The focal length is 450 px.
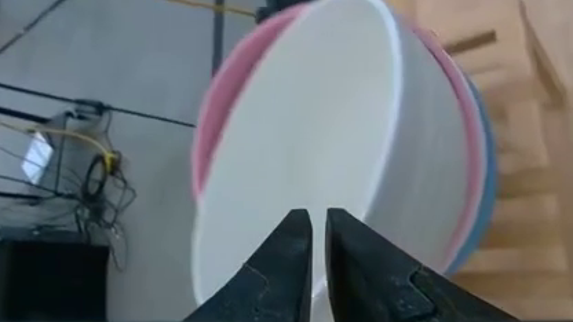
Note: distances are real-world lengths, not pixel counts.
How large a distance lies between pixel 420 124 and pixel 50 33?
158.18 inches

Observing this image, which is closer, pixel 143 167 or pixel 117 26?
pixel 143 167

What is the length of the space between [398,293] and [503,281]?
8.09 inches

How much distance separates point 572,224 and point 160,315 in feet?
6.33

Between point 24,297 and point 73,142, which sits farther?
point 73,142

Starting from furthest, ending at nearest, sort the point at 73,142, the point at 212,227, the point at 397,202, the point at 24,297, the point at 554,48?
the point at 73,142 → the point at 24,297 → the point at 554,48 → the point at 212,227 → the point at 397,202

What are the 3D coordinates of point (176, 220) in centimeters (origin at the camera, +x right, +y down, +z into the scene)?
(-50.5, 27.6, 205.8)

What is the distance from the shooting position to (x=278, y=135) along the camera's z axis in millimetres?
234

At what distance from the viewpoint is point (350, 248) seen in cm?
8.3

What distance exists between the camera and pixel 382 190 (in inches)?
5.25

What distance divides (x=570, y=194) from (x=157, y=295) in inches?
76.98

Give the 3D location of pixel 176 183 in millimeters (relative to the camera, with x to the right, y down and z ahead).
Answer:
(-518, 107, 2107)

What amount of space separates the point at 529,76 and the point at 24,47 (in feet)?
14.43

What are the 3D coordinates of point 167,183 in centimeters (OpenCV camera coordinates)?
(-57.8, 11.0, 216.3)

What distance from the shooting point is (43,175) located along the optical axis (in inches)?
108.34

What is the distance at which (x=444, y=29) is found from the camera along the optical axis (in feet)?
0.94

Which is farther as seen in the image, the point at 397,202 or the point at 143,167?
the point at 143,167

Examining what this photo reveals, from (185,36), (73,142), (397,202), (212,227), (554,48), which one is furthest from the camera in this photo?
(73,142)

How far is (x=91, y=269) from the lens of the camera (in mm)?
2276

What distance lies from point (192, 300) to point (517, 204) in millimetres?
1816

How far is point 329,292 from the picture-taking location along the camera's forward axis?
101 millimetres

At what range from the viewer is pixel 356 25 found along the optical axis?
0.619ft

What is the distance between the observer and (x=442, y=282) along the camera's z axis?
68 millimetres
